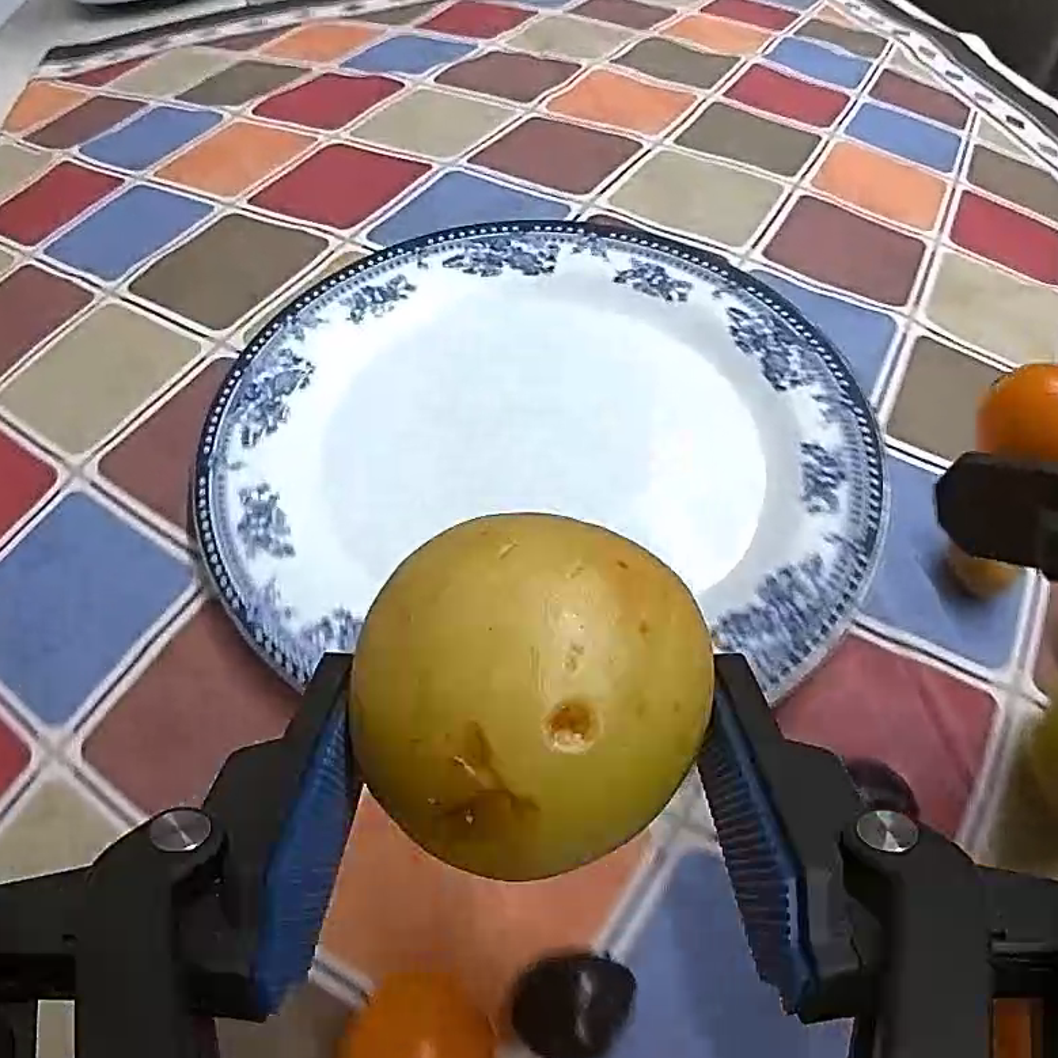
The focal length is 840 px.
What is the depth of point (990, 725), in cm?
20.6
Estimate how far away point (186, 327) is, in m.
0.31
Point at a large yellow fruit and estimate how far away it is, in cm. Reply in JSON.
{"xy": [531, 694], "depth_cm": 8.7}
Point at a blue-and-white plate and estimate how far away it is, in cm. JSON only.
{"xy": [542, 436], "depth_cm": 27.2}
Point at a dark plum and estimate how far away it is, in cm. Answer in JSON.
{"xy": [572, 1002], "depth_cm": 14.6}
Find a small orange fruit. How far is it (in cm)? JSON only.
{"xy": [416, 1054], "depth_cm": 13.4}
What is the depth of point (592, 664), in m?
0.09
